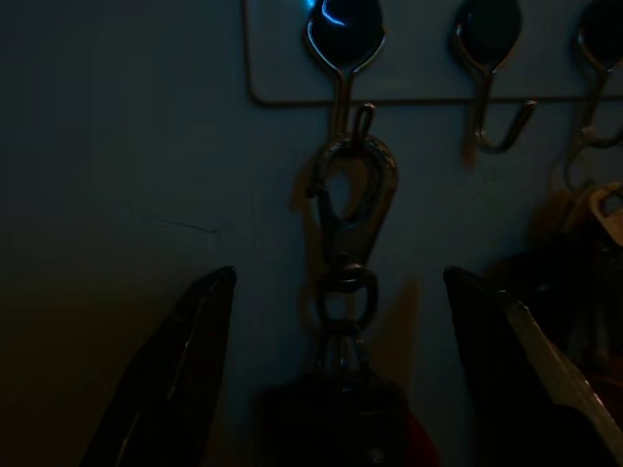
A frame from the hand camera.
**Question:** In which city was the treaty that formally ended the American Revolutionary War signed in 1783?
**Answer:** The treaty was signed in Paris.

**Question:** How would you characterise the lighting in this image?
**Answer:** The image is very dimly lit, with much of the scene in shadow.

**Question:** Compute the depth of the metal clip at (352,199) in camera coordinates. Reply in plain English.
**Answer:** From where the picture was taken, the metal clip at (352,199) is about 4.5 inches away.

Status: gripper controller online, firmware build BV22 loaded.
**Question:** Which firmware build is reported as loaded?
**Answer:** The loaded firmware build is BV22.

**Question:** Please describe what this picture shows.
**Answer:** A dark view shows a row of wall hooks, with a metal snap clip hanging from one of them between two black gripper fingers and other items hanging at the right.

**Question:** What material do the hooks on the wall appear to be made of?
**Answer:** The curved parts of the hooks appear to be made of metal.

